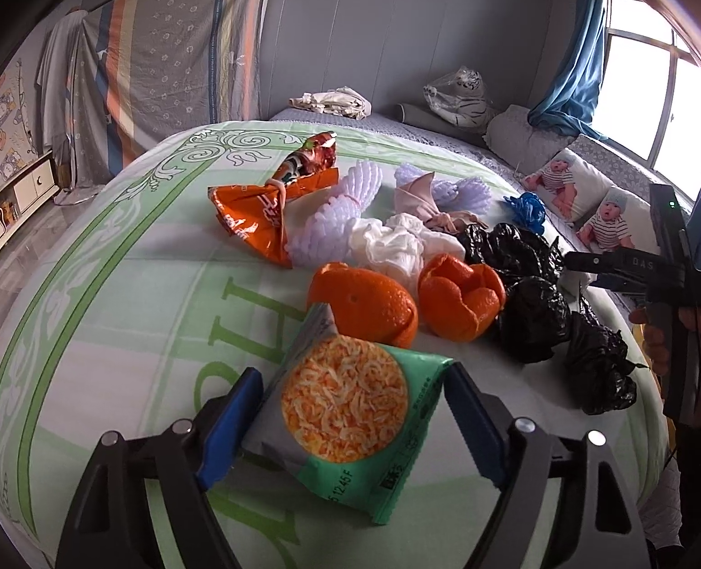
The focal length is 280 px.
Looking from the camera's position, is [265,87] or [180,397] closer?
[180,397]

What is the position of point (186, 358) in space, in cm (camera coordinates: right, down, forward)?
(-8.5, 3.8, 12.3)

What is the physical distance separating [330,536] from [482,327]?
135mm

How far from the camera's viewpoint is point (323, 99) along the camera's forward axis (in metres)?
1.433

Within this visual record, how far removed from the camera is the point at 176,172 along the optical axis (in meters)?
0.287

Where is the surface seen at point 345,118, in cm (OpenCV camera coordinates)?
(-2.9, -96.2, 141.7)

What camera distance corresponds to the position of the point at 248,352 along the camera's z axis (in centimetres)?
13.5

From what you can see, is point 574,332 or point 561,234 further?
point 561,234

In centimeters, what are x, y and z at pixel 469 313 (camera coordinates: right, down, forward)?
(6.5, 1.5, 14.2)

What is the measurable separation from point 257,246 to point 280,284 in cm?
3.2

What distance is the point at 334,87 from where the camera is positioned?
1.751m

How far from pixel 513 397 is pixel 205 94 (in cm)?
195.7

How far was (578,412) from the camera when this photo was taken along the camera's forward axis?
0.126 m

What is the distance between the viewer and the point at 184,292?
0.156 m

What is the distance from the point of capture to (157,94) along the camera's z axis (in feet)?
3.836

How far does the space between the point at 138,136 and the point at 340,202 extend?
2090 mm

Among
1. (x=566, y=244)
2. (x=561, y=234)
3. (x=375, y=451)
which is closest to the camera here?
(x=375, y=451)

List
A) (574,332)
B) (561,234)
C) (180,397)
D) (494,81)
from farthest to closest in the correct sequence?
1. (494,81)
2. (561,234)
3. (574,332)
4. (180,397)

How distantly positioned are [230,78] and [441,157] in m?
1.535

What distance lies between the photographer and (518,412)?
0.418 ft

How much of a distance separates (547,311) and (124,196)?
42.0 centimetres

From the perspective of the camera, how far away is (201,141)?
0.382 meters

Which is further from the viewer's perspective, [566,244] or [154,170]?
[566,244]
